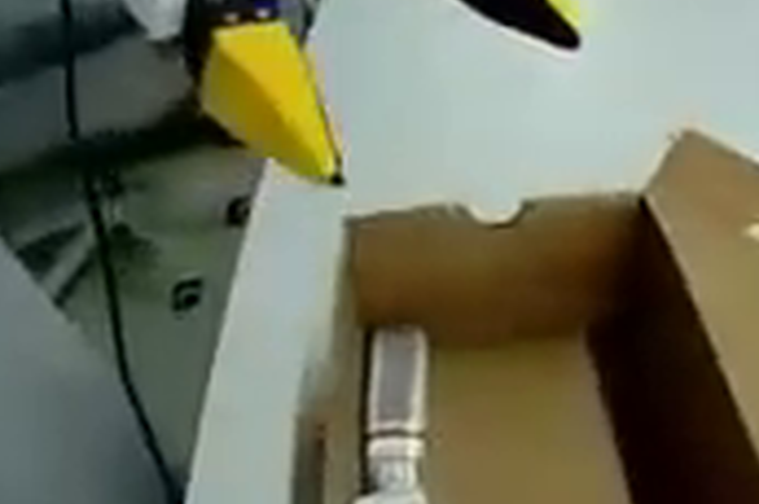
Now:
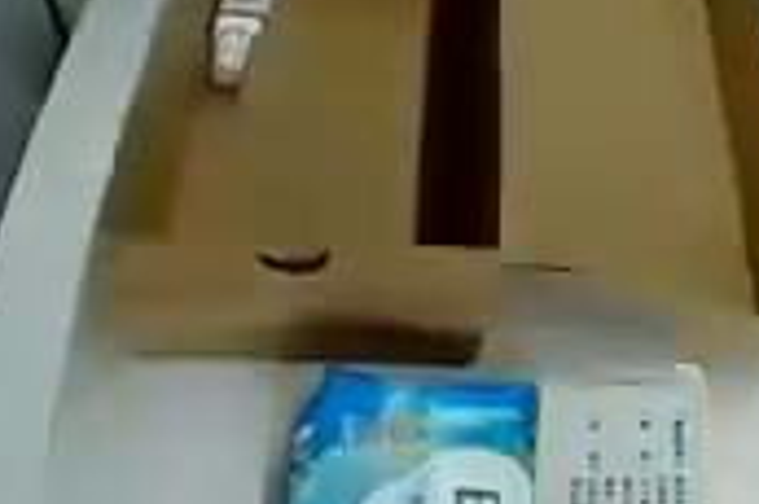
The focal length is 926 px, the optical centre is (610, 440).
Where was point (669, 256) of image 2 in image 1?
out of view
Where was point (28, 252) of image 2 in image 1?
out of view
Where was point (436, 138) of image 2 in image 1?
out of view
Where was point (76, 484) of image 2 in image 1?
out of view
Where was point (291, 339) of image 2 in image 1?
out of view
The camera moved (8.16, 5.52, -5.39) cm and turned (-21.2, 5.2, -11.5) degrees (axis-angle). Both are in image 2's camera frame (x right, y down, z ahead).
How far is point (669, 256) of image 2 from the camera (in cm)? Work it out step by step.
Same point in image 1: out of view, so can't triangulate
Estimated depth ≈ 40.7 cm
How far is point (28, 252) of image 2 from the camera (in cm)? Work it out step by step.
Same point in image 1: out of view, so can't triangulate
Estimated depth ≈ 37.8 cm
